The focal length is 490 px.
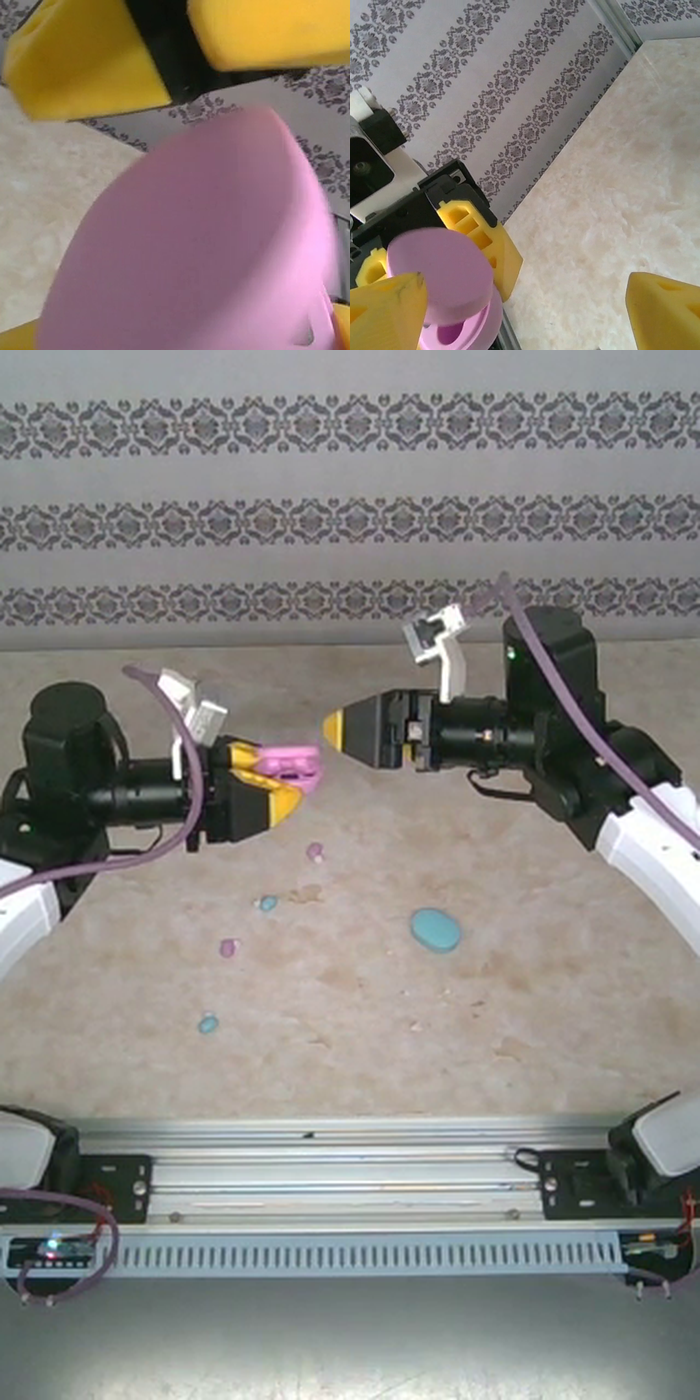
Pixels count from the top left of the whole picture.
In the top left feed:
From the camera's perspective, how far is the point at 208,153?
87mm

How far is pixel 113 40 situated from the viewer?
162 millimetres

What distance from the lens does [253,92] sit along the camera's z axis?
0.743 meters

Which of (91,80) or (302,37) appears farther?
(91,80)

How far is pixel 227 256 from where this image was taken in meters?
0.066

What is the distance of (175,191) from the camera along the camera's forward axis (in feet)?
0.270

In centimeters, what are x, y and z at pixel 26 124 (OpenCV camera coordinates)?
(-21.0, -7.2, 70.1)

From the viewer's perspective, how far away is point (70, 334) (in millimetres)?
65

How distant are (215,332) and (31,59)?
4.26 inches

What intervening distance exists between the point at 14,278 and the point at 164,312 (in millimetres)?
472

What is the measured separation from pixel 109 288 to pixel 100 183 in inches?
23.68

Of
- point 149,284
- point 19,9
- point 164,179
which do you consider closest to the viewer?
point 149,284

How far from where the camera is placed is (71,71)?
0.149m

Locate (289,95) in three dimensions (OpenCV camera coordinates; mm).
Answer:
(176, -123, 731)

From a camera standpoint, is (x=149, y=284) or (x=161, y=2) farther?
(x=161, y=2)

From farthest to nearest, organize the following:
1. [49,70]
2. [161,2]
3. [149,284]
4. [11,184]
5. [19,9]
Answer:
[19,9], [11,184], [161,2], [49,70], [149,284]

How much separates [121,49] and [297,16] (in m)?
0.087

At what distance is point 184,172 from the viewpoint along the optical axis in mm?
86

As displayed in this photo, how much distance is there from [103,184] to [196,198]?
59.0 cm

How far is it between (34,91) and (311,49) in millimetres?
81

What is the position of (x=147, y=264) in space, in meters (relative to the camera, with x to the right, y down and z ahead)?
(-0.004, 0.012, 0.068)

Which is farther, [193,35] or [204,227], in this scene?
[193,35]

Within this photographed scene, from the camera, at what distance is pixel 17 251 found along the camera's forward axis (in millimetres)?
524
